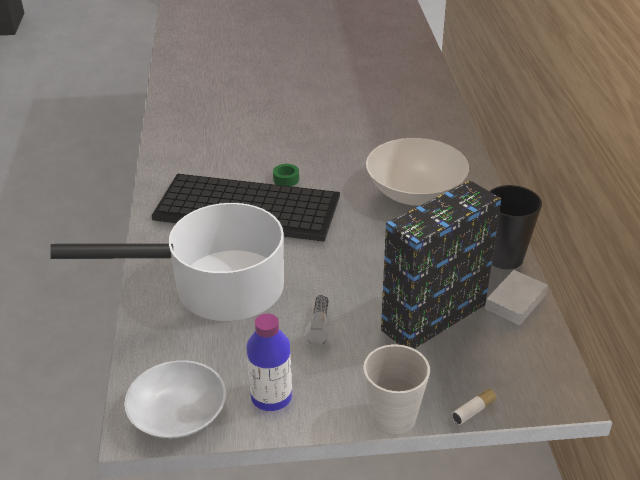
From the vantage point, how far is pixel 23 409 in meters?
1.981

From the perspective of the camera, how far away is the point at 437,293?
1.192 meters

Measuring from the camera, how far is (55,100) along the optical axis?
312.8 cm

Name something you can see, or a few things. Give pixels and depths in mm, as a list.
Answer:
- keyboard (280, 200): 1488 mm
- bottle (269, 365): 1086 mm

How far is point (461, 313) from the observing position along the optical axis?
126.3 cm

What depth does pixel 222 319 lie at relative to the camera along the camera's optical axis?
127.4 centimetres

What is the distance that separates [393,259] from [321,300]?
164 mm

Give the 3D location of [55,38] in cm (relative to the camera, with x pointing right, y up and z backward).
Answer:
(-108.5, 82.7, -353.9)

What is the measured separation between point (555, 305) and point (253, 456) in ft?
1.684

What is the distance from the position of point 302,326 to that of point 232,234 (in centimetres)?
21.2

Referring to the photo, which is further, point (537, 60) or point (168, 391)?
point (537, 60)

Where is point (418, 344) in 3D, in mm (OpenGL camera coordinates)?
(140, -149, -1227)

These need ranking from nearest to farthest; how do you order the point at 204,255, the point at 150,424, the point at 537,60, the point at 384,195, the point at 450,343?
1. the point at 150,424
2. the point at 450,343
3. the point at 204,255
4. the point at 384,195
5. the point at 537,60

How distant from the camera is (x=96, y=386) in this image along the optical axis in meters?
2.034

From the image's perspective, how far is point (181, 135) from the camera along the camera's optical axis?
169.3 centimetres

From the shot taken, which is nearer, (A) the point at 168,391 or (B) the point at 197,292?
(A) the point at 168,391

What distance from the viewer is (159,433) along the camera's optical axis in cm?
109.8

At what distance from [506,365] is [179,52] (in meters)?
1.147
